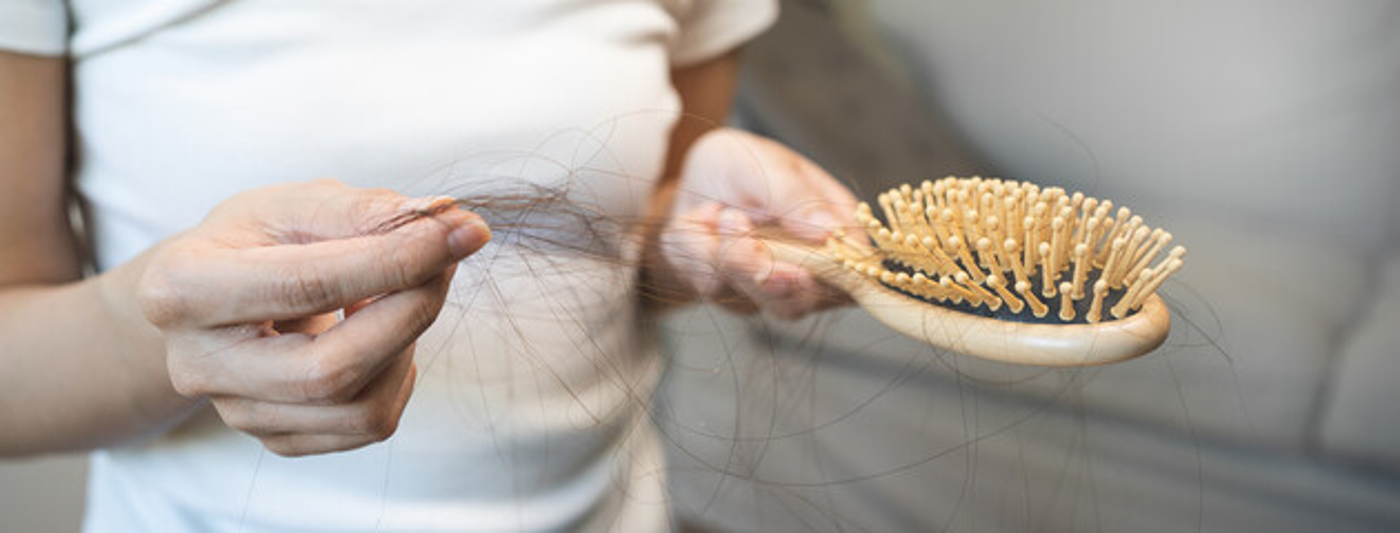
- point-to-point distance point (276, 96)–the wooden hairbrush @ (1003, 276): 374 mm
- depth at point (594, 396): 566 mm
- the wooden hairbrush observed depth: 447 mm
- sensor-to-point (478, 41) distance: 515 mm
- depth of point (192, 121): 470 mm
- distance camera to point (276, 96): 476 mm
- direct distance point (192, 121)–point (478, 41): 150 mm
